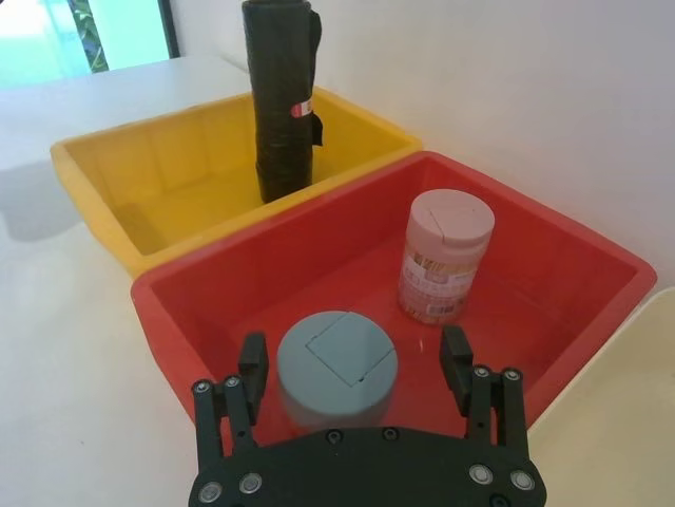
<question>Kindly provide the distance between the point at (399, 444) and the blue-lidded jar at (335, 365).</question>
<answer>roughly 1.9 inches</answer>
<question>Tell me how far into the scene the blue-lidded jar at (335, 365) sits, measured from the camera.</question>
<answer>roughly 6.0 inches</answer>
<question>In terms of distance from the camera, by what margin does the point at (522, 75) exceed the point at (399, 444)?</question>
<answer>roughly 7.5 inches</answer>
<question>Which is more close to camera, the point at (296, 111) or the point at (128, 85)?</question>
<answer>the point at (296, 111)</answer>
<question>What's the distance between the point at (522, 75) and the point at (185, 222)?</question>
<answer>roughly 11.4 inches</answer>
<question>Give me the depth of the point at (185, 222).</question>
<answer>roughly 14.0 inches</answer>
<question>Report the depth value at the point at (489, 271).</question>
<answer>roughly 11.5 inches</answer>
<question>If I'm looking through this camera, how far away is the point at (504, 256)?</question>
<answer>roughly 11.1 inches</answer>
